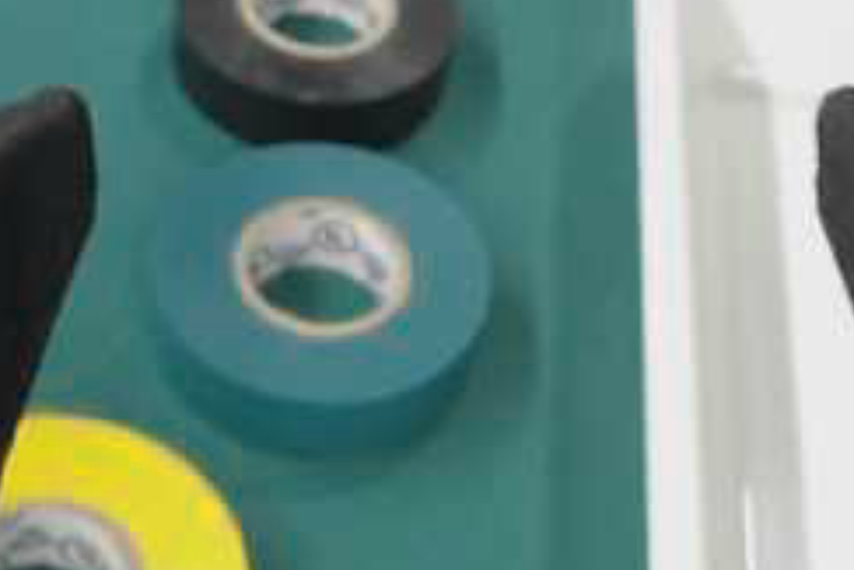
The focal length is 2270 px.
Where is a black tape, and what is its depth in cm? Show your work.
Position in the image: (316, 12)
Edges: (180, 24), (457, 33)
Apparent size = √((457 - 180)² + (33 - 24)²) = 277 px
Physical size ≈ 6.2 cm
Distance = focal length × physical size / apparent size = 2270 × 6.2 / 277 = 50.8 cm
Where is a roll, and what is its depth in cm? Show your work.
Position in the image: (306, 379)
Edges: (159, 298), (488, 298)
Apparent size = 488 - 159 = 329 px
Physical size ≈ 6.6 cm
Distance = focal length × physical size / apparent size = 2270 × 6.6 / 329 = 45.5 cm
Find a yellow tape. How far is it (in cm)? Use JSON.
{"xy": [96, 501], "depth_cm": 41.4}
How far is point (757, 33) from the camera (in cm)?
53.8
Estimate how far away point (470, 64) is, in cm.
53.6
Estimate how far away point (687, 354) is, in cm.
42.6
